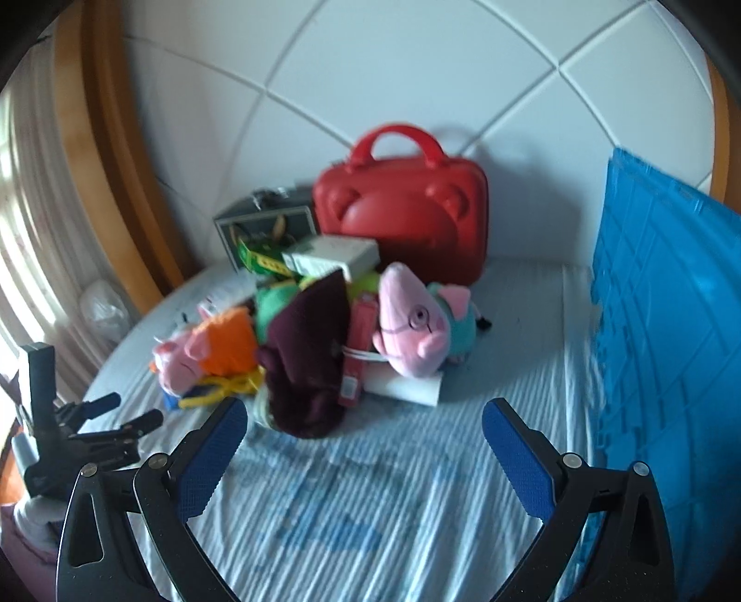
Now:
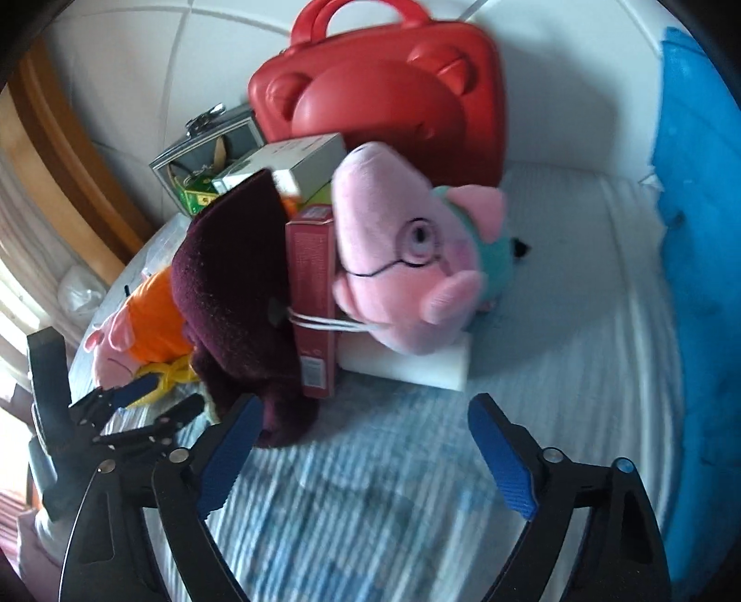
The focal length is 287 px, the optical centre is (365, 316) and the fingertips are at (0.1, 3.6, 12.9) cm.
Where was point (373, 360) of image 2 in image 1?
[385, 384]
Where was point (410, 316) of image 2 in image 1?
[412, 353]
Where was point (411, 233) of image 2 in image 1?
[415, 313]
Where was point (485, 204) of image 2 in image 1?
[458, 298]
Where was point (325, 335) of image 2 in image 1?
[362, 364]
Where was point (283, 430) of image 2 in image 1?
[323, 424]
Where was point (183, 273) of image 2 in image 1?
[289, 319]
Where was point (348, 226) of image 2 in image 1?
[386, 307]
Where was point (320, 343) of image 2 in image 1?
[358, 368]
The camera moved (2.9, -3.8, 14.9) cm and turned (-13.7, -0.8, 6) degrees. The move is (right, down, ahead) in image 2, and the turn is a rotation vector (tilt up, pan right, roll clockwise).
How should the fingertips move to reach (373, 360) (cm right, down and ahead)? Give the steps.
Same point in image 1: (385, 384)
Lens distortion: small
Without the rotation = (385, 384) rotated by (13.7, 0.8, -6) degrees = (392, 312)
Parallax in y = 312 − 360 = -48 px
Pixels from centre = 312 − 316 = -4 px
Depth = (focal length × move down − pixels from centre × move ahead) / parallax = (287 × (-3.8) − (-4) × 14.9) / (-48) = (-1090.6 − (-59.6)) / (-48) = -1031 / (-48) = 21.5 cm
Right of the camera = (x − centre x) × depth / focal length = (373 − 365) × 21.5 / 287 = 0.6 cm
Down from the camera = (y − centre y) × depth / focal length = (360 − 316) × 21.5 / 287 = 3.3 cm
From the fingertips = (right, down, depth) − fingertips = (0.6, 3.3, 21.5) − (0.1, 3.6, 12.9) = (0.5, -0.3, 8.6) cm
Is that point where the fingertips would close? no
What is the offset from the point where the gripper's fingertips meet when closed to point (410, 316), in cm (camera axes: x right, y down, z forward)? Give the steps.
Same point in image 1: (412, 353)
Lens distortion: small
Without the rotation = (412, 353) rotated by (13.7, 0.8, -6) degrees = (416, 279)
Parallax in y = 279 − 316 = -37 px
Pixels from centre = 279 − 316 = -37 px
Depth = (focal length × move down − pixels from centre × move ahead) / parallax = (287 × (-3.8) − (-37) × 14.9) / (-37) = (-1090.6 − (-551.3)) / (-37) = -539.3 / (-37) = 14.6 cm
Right of the camera = (x − centre x) × depth / focal length = (410 − 365) × 14.6 / 287 = 2.3 cm
Down from the camera = (y − centre y) × depth / focal length = (316 − 316) × 14.6 / 287 = 0.0 cm
From the fingertips = (right, down, depth) − fingertips = (2.3, 0.0, 14.6) − (0.1, 3.6, 12.9) = (2.2, -3.6, 1.7) cm
Is that point where the fingertips would close? no
